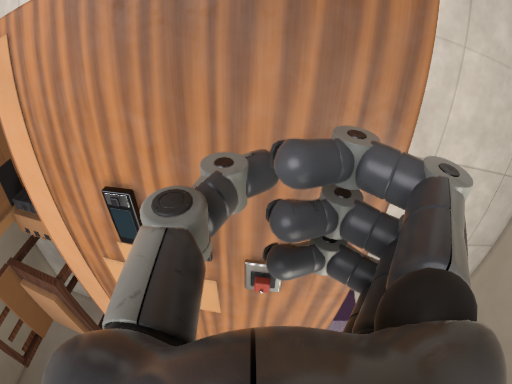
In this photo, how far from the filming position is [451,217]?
5.9cm

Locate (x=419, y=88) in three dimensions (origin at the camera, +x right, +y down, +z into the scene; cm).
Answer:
(24.5, -15.5, 31.7)

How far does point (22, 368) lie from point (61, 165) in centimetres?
341.8

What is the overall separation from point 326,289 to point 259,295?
17.9cm

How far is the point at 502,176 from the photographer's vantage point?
44.11 inches

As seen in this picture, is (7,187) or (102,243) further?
(7,187)

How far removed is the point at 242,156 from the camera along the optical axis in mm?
142

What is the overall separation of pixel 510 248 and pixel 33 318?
4027mm

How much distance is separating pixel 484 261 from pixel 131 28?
2524mm

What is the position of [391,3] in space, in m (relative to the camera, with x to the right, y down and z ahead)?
(0.184, -0.256, 0.255)

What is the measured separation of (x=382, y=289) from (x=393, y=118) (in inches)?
13.92

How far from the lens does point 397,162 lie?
0.089 meters

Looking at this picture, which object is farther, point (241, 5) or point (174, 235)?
point (241, 5)

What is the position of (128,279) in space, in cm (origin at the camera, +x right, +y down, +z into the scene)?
(-4.0, 2.7, 7.2)

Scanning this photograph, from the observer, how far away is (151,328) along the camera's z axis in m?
0.062

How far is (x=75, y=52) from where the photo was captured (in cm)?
34.0

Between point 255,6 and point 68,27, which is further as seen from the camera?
point 68,27

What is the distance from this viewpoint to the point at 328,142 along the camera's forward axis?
0.096 metres

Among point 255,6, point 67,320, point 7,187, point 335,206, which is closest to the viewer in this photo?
point 335,206

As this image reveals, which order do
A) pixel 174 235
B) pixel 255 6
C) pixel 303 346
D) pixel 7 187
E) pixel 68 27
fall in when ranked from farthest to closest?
pixel 7 187 > pixel 68 27 > pixel 255 6 > pixel 174 235 > pixel 303 346

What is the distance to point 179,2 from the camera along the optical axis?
0.292 metres

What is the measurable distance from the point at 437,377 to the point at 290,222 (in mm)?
87

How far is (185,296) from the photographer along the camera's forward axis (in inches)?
2.96
